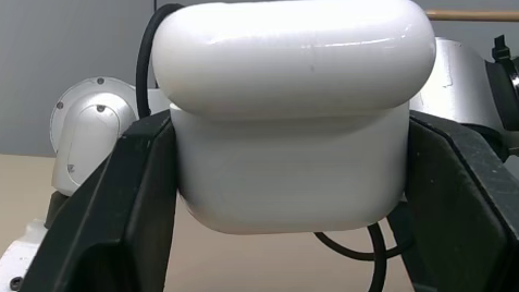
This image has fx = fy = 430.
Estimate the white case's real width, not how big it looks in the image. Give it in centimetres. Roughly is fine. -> About 5 cm.
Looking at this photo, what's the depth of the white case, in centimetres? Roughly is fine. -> 9 cm or so.
